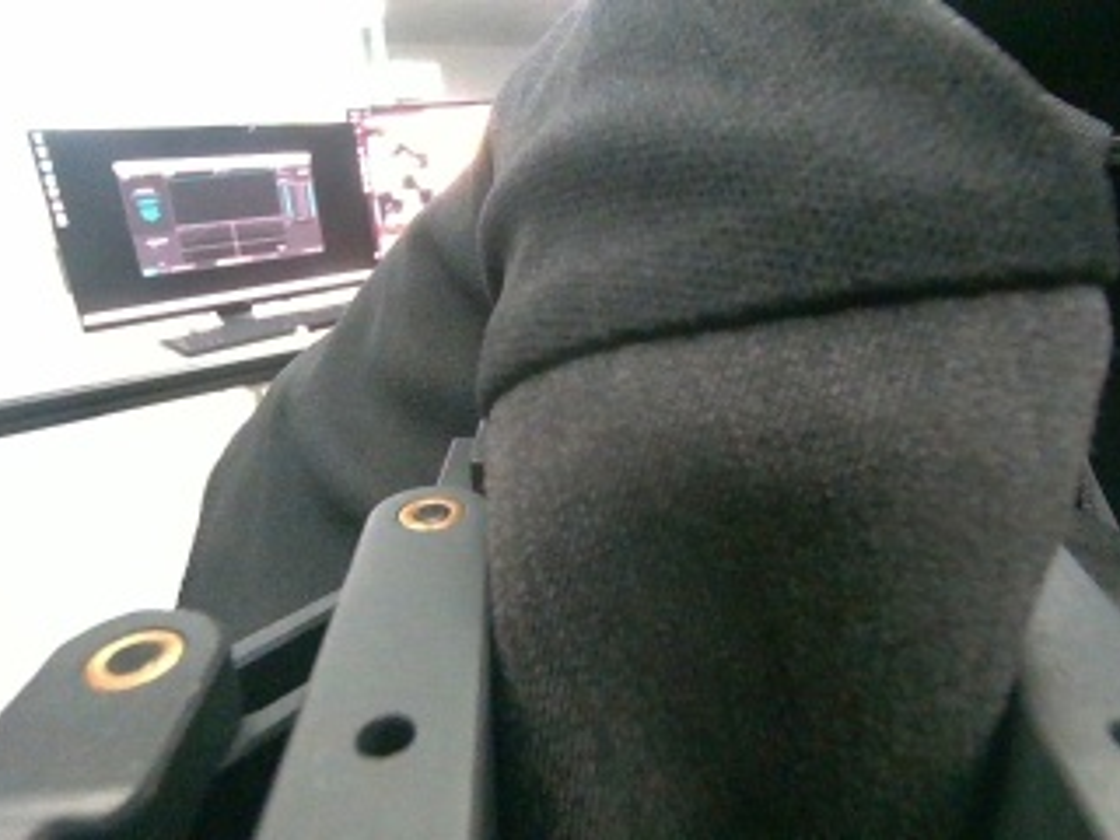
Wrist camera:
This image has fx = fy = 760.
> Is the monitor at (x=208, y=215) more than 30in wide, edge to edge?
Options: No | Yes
No
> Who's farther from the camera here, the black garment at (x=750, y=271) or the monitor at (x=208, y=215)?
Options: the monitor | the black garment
the monitor
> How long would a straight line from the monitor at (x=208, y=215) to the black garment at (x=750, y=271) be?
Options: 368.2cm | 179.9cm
179.9cm
